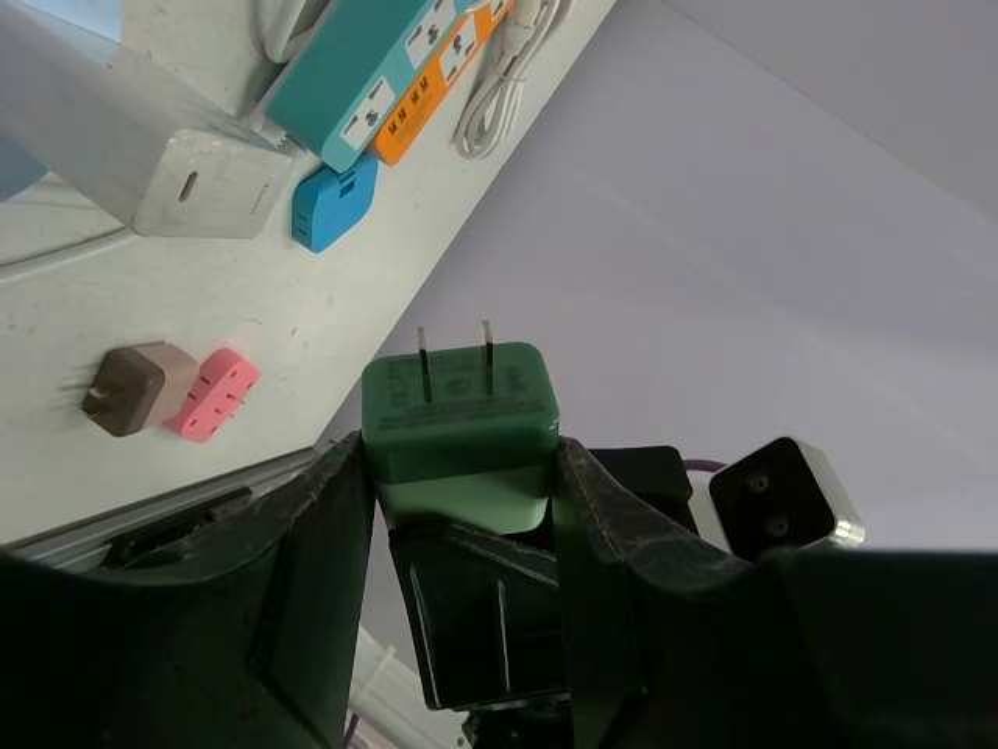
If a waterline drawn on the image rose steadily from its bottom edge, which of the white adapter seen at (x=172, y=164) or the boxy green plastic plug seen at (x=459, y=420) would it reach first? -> The boxy green plastic plug.
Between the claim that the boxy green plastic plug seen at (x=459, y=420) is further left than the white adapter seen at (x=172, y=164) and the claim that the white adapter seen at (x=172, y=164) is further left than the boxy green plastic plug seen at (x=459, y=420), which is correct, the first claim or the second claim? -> The second claim.
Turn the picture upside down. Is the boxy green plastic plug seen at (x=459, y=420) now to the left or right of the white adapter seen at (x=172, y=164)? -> Left.
